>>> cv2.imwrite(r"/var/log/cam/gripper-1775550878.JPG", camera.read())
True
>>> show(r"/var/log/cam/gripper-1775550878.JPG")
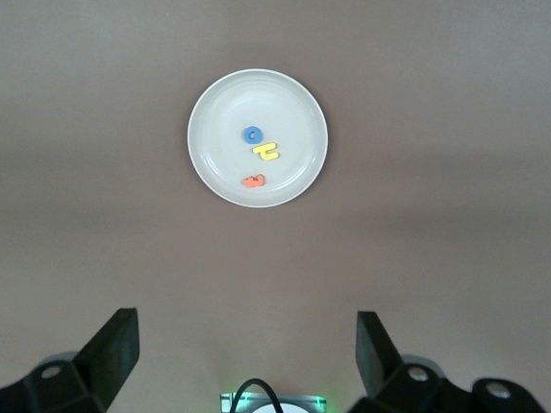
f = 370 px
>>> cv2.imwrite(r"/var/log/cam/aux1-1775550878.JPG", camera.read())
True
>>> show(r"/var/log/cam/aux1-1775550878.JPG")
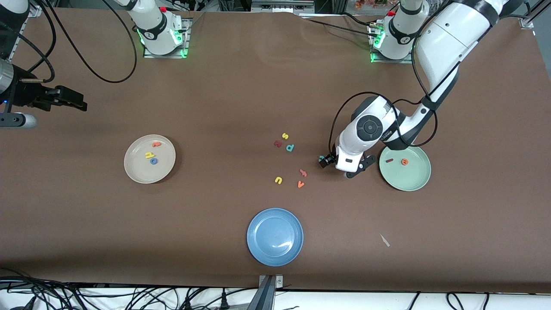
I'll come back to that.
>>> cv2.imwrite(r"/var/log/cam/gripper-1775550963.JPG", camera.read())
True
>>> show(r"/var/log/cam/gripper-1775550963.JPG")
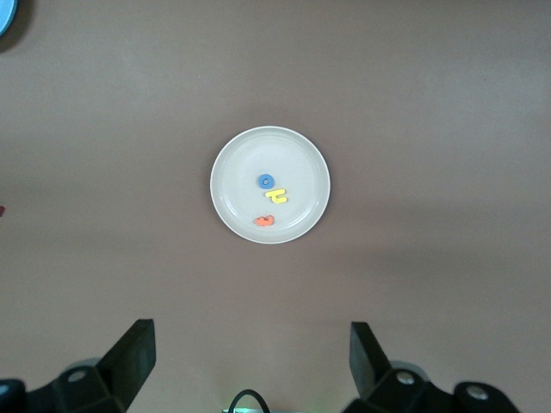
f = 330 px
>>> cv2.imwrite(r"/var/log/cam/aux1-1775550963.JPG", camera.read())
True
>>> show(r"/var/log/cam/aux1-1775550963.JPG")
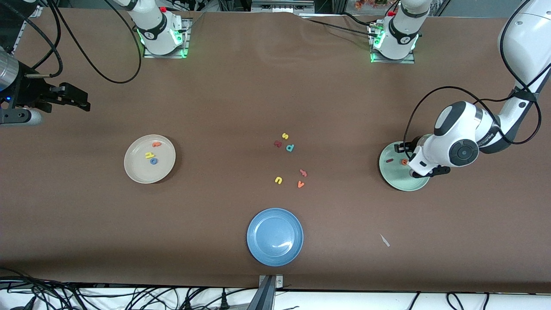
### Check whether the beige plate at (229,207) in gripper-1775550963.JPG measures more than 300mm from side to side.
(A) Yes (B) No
(B) No

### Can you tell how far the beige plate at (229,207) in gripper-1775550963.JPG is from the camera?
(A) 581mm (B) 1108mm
(A) 581mm

